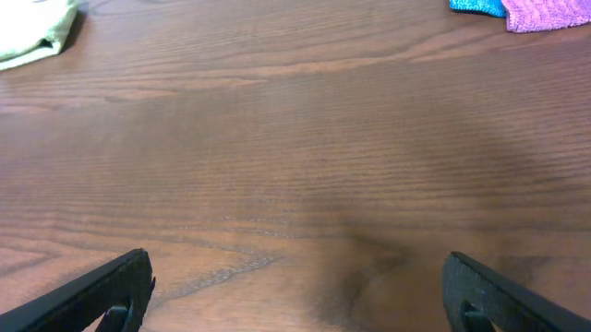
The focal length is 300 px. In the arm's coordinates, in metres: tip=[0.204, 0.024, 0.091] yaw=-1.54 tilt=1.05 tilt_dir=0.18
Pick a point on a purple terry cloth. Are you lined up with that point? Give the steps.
Purple terry cloth: at (534, 15)
Where the gripper would land if it went straight down: (334, 318)
Gap right in the picture ≈ 0.194 m
Gap up in the picture ≈ 0.235 m
Picture right, in the arm's axes = (cos(yaw), sin(yaw)) = (cos(-1.54), sin(-1.54)) = (0.031, -1.000)
Picture up, in the arm's axes = (-sin(yaw), cos(yaw)) = (1.000, 0.031)
Move = gap right · picture right + gap up · picture up = 0.194 · (0.031, -1.000) + 0.235 · (1.000, 0.031) = (0.241, -0.187) m
Target = tip + move = (0.204, 0.024) + (0.241, -0.187) = (0.445, -0.163) m
Distance to move = √(0.241² + (-0.187)²) = 0.305 m
Lined up (within 0.02 m)? 0.305 ≥ 0.02, so no
